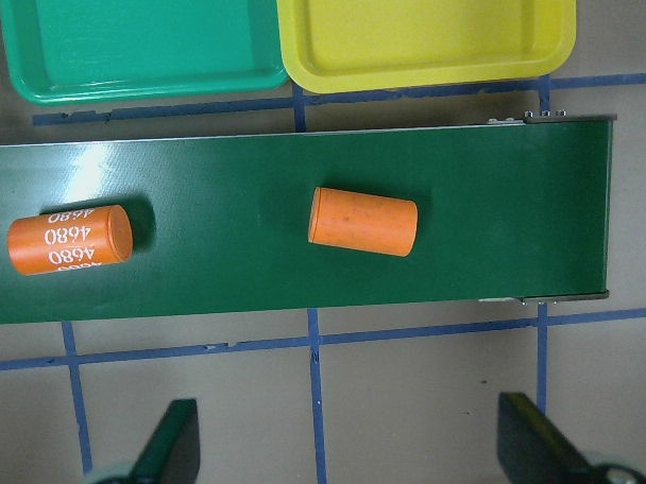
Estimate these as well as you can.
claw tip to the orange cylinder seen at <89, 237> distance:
293 mm
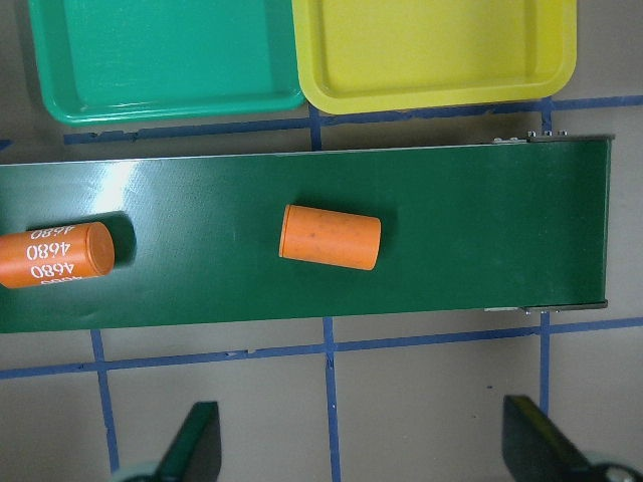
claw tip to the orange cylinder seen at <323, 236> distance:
235 mm
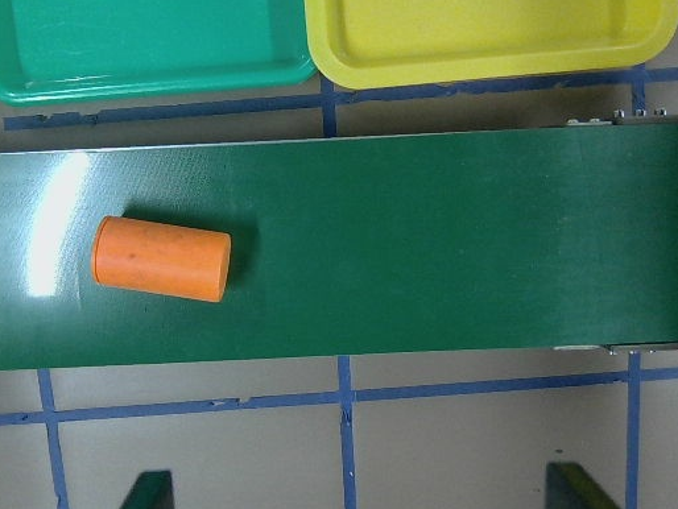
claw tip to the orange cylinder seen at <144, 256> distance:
264 mm
